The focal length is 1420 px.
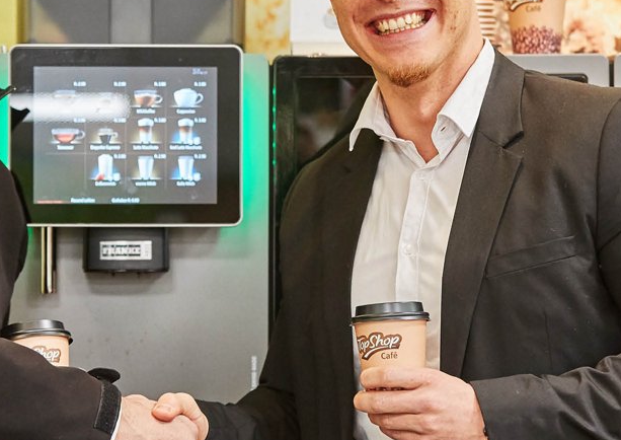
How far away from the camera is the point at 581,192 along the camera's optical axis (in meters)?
2.08

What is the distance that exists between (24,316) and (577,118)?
4.06ft

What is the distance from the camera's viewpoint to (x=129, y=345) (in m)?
2.84

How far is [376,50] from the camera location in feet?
7.26

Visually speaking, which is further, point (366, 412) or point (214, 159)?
point (214, 159)

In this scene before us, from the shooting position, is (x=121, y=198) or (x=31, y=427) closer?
(x=31, y=427)

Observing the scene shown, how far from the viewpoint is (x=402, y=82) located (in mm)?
2207

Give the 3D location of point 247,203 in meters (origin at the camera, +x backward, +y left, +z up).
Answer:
(-2.85, 0.13, 0.03)

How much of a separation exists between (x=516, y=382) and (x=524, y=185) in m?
0.31

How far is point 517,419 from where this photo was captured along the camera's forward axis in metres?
1.95

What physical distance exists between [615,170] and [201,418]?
78cm

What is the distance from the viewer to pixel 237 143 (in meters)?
2.78

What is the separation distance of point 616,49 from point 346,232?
151 centimetres

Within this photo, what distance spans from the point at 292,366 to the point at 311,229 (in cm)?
23

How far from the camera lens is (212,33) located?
2938 millimetres

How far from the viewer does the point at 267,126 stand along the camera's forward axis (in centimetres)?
285

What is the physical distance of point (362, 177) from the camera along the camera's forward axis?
231cm

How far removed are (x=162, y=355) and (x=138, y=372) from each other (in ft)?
0.19

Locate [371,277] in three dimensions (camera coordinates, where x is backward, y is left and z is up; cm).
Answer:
(-220, -9, -9)

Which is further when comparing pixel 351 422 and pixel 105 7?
pixel 105 7

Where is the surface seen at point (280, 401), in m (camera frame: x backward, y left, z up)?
(-2.43, 0.05, -0.31)
